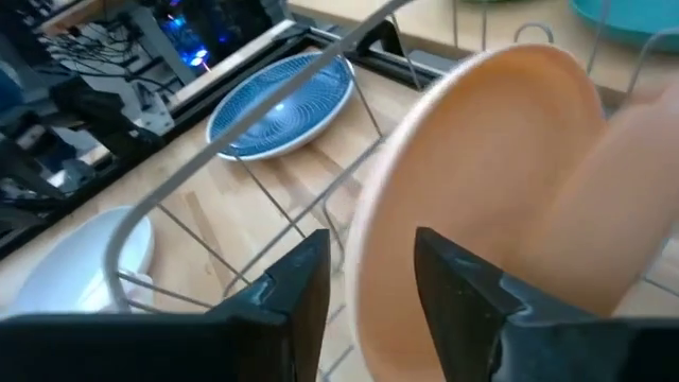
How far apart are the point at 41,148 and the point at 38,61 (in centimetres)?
14.5

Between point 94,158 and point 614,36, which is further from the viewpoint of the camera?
point 94,158

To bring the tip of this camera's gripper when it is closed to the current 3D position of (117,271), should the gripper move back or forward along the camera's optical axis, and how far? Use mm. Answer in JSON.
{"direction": "forward", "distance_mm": 86}

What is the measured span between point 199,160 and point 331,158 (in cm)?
19.8

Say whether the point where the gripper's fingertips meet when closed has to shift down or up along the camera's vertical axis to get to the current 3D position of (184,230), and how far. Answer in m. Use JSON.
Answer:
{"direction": "down", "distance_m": 0.031}

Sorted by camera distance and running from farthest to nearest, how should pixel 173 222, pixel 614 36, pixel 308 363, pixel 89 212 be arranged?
pixel 89 212 → pixel 173 222 → pixel 614 36 → pixel 308 363

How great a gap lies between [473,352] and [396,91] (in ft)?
1.373

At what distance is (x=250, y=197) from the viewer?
0.421m

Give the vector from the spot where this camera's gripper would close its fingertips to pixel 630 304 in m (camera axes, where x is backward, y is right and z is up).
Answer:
(-0.106, 0.174, -0.053)

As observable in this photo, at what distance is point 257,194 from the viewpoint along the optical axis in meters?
0.420

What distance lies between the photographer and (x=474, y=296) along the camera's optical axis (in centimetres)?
6.9

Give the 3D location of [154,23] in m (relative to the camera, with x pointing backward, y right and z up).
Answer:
(-1.881, -1.022, 0.922)

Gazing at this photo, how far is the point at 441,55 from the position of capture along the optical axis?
1.649ft

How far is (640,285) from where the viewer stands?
0.723 ft

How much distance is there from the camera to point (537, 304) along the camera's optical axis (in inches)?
2.37

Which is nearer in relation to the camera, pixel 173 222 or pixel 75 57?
pixel 173 222

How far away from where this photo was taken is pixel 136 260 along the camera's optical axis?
0.417 meters

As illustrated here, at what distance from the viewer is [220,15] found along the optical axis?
2313mm

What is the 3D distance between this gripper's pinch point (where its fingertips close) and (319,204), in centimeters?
26.6

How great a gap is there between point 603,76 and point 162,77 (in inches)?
102.16

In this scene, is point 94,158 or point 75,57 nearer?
point 94,158

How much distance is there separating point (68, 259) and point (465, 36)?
62.6 cm

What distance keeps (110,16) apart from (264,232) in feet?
6.571

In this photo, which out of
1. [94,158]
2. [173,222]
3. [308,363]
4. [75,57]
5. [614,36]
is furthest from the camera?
[75,57]

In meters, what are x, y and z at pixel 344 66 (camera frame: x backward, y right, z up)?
(-0.477, 0.007, 0.173)

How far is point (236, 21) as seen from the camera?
227.1 centimetres

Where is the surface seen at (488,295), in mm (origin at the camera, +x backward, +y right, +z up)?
(-65, 28, -20)
